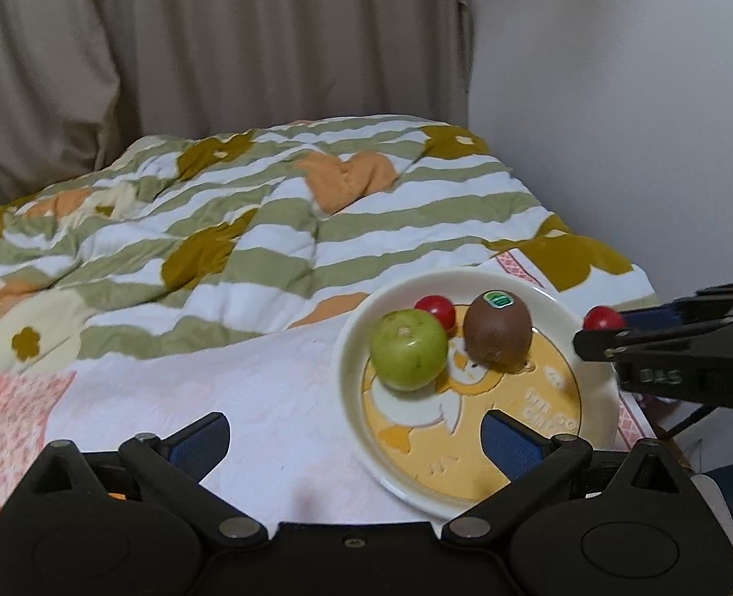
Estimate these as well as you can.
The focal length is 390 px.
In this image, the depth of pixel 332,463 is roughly 235 mm.
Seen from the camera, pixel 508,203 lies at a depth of 753 mm.
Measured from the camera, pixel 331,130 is 1057 mm away.
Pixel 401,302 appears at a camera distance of 302 mm.
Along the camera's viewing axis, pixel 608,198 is 750 mm out.
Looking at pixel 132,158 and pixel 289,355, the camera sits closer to pixel 289,355.
